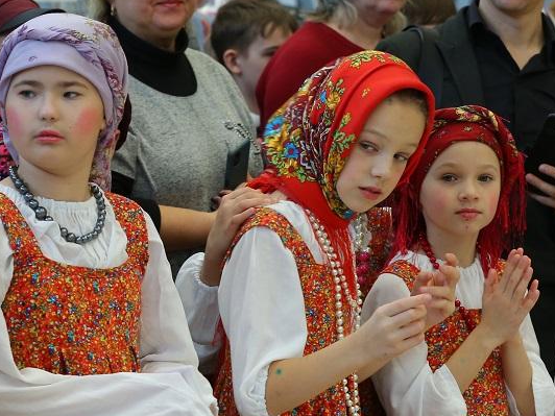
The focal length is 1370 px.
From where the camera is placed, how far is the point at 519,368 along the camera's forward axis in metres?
2.87

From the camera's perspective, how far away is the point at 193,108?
10.6 feet

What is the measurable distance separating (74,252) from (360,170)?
595 mm

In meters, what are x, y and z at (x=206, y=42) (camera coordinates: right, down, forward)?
(-0.28, -0.65, 5.42)

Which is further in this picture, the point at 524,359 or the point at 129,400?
the point at 524,359

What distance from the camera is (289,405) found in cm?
249

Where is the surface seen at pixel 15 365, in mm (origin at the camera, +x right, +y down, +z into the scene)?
(-424, 254, 2204)

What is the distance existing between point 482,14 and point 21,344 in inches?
61.7

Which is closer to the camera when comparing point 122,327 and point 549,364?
point 122,327

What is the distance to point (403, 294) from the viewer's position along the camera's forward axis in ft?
9.05

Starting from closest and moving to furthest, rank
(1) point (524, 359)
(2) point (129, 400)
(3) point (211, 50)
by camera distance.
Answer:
(2) point (129, 400) < (1) point (524, 359) < (3) point (211, 50)

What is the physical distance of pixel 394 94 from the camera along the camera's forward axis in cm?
264

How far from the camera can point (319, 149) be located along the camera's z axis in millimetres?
2652

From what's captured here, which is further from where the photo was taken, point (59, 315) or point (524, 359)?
point (524, 359)

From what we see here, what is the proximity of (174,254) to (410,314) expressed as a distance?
0.80 metres

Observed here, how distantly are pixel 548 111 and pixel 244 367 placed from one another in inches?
45.1

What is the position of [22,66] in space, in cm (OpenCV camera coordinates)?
(-44, -24, 236)

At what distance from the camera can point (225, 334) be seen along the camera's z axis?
2.75 meters

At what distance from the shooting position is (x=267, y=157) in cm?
305

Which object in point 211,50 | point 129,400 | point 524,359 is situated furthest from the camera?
point 211,50

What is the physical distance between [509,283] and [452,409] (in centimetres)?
28

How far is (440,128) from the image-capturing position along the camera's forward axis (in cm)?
284

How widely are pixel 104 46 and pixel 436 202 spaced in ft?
2.61
